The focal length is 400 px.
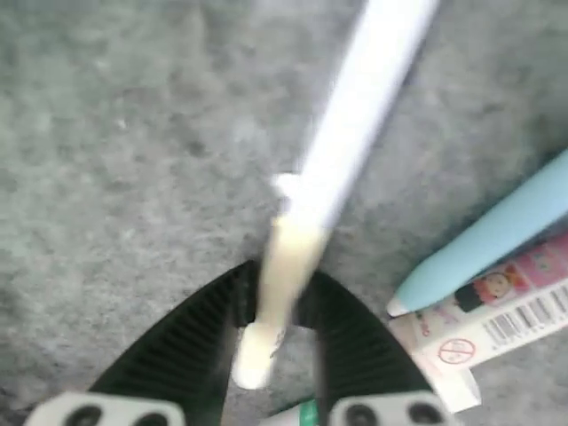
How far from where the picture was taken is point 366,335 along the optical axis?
10.0cm

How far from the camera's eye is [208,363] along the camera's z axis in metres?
0.09

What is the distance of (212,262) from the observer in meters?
0.12

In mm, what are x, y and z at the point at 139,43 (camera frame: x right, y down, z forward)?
(-33, -37, 87)

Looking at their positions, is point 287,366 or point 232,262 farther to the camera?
point 287,366

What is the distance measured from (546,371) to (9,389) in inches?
8.05

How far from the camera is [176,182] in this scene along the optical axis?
0.348 feet

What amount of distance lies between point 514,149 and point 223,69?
0.237ft

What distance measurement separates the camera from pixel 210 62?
8.9cm

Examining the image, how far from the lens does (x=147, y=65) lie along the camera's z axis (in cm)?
9.0

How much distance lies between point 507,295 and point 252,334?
0.08 m

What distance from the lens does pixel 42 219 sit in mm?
114

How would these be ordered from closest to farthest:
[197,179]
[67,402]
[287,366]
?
1. [67,402]
2. [197,179]
3. [287,366]

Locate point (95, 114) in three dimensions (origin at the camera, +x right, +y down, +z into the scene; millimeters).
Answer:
(-48, -24, 97)

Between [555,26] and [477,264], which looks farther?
[477,264]

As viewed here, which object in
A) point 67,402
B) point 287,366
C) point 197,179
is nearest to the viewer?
point 67,402

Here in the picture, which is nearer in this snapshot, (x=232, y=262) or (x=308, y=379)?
(x=232, y=262)

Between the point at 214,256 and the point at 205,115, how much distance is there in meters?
0.04

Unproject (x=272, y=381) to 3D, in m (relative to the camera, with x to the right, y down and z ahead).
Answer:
(-0.008, 0.064, 0.154)

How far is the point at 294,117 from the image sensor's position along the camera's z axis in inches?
3.76

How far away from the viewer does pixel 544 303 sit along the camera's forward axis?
0.11 m

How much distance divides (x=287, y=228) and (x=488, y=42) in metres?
0.07

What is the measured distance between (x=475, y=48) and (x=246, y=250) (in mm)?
77
